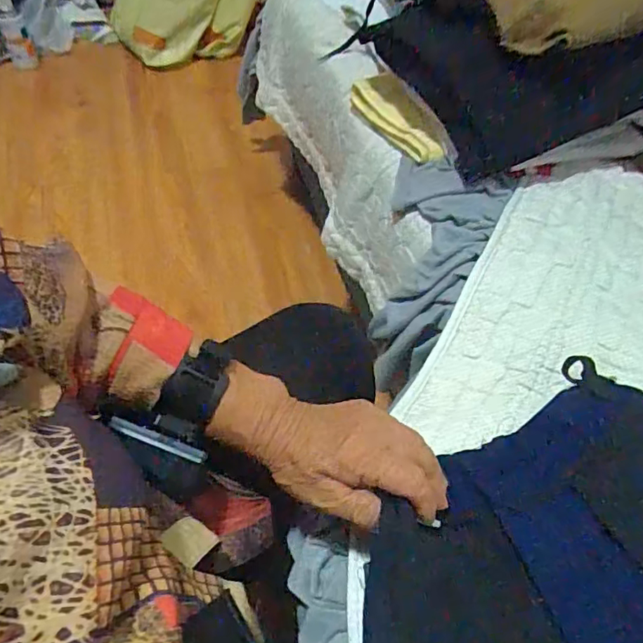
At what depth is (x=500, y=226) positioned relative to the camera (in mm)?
591

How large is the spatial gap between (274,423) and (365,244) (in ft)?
1.42

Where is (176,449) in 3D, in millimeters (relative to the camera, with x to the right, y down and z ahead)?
(-95, 84, 348)

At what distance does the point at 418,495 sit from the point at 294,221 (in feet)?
3.88

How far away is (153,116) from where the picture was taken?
1472 mm

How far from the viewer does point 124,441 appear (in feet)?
1.13

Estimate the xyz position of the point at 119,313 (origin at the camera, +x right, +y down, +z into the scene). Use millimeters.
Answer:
(-124, -4, 334)

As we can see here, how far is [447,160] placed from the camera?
2.104 feet

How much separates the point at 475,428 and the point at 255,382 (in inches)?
7.48

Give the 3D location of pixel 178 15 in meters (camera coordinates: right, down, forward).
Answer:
(-0.388, -0.823, 1.555)

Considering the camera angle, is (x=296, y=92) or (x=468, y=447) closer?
(x=468, y=447)

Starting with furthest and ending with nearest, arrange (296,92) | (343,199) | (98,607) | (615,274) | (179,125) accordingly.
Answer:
(179,125)
(296,92)
(343,199)
(615,274)
(98,607)

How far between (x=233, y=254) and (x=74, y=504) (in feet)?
4.54

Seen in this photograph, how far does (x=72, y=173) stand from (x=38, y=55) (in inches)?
14.65

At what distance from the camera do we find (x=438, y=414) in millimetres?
454

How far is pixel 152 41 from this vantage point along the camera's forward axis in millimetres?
1531

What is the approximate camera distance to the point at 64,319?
12.25 inches

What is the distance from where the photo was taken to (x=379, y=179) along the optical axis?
0.71 metres

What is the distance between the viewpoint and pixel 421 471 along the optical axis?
0.33 metres

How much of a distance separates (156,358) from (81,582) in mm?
168

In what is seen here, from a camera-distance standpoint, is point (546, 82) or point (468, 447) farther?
point (546, 82)

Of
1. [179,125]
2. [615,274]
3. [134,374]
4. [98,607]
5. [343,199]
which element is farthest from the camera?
[179,125]
